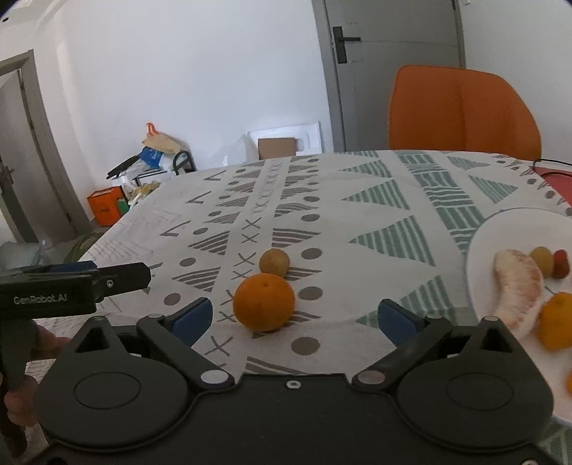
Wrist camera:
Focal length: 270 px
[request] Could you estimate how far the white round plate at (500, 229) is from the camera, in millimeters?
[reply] Roughly 175 millimeters.
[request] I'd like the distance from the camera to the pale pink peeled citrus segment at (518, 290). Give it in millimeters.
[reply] Somewhere near 137 millimeters.
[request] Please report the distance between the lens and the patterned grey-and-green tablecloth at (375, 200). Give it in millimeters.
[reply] 298 millimeters from the camera.
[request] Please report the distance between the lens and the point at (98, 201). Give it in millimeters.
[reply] About 1971 millimeters from the camera.
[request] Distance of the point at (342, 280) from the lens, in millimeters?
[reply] Roughly 211 millimeters.
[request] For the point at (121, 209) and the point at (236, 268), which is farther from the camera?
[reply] The point at (121, 209) is deeper.
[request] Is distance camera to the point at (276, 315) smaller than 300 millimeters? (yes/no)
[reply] Yes
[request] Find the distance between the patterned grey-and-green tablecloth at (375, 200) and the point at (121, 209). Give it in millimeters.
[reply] My estimate is 2272 millimeters.
